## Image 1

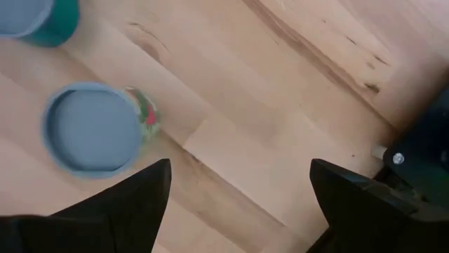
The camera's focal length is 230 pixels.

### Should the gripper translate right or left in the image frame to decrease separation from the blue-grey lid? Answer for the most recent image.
left

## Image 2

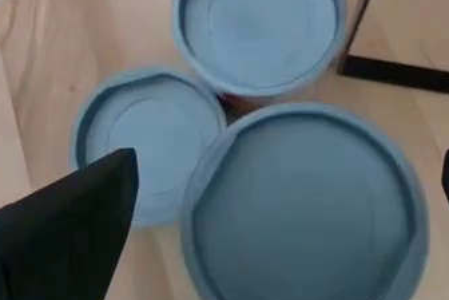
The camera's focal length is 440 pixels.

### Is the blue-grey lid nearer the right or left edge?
right

